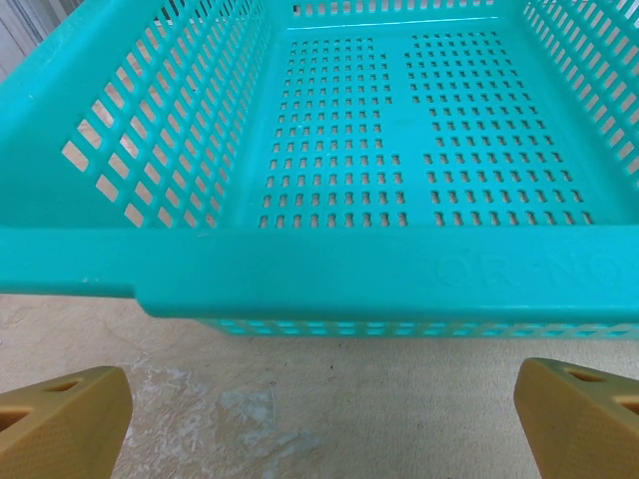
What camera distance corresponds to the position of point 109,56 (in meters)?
0.131

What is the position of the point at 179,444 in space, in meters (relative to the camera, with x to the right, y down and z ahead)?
(-0.051, 0.078, 0.145)

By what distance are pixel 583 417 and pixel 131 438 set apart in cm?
14.9

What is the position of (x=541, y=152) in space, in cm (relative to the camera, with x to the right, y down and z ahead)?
(12.9, -4.8, 22.0)

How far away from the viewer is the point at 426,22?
320 mm

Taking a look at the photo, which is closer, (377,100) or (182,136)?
(182,136)

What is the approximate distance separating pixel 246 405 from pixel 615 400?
0.398ft

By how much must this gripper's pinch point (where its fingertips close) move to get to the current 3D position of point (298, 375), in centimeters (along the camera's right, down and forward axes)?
(-0.8, 2.2, 6.3)

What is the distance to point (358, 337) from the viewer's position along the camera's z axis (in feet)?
0.531

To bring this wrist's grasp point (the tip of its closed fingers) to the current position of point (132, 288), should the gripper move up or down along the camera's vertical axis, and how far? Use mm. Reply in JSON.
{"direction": "up", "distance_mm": 25}

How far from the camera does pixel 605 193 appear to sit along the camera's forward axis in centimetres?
19.7

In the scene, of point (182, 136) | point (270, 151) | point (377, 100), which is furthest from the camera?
point (377, 100)

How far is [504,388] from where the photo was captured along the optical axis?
14.7 centimetres

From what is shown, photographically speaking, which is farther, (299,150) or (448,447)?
(299,150)

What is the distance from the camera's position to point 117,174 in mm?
132

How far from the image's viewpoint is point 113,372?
88 millimetres

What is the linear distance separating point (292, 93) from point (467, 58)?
0.440 ft

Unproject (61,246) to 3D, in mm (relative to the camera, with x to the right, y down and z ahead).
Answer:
(-51, 2, 77)

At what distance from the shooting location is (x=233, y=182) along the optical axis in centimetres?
21.2

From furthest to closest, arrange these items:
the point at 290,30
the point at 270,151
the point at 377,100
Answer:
the point at 290,30 > the point at 377,100 > the point at 270,151

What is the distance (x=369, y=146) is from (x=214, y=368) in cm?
15.2

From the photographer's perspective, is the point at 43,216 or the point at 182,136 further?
the point at 182,136

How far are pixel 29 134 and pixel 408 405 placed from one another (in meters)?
0.149

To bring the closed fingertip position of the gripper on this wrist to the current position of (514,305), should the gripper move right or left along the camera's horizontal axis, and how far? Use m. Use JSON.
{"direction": "right", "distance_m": 0.030}

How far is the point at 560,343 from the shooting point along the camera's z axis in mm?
156

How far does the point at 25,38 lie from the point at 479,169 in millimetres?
437

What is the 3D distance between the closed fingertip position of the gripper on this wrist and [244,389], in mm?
74
